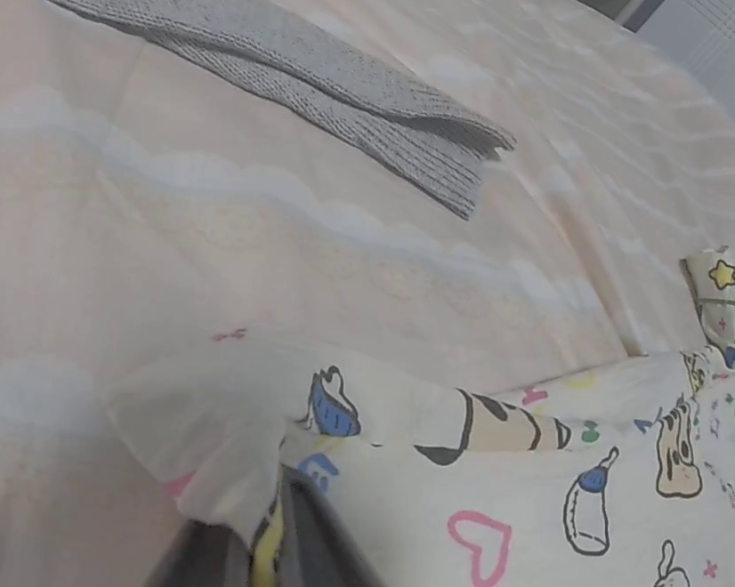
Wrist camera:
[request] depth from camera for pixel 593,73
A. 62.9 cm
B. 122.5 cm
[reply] A
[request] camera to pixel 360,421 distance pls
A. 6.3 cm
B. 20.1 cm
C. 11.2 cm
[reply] C
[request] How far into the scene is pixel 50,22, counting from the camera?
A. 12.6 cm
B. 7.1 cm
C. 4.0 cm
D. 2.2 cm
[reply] A
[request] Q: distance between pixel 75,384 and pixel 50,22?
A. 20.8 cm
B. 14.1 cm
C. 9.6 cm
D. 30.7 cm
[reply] B
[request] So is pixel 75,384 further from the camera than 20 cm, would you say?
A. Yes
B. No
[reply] B
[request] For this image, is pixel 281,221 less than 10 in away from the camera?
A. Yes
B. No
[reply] A
